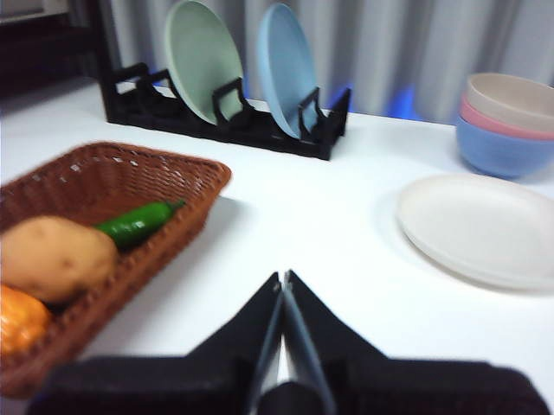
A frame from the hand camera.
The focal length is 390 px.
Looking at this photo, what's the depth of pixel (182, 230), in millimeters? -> Approx. 341 mm
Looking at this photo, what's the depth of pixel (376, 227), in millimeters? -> Approx. 452 mm
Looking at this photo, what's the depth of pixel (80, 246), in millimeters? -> Approx. 293 mm
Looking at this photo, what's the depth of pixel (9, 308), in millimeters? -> Approx. 254 mm
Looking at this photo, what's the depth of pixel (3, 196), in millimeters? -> Approx. 372 mm
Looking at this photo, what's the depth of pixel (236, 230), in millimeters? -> Approx. 440 mm
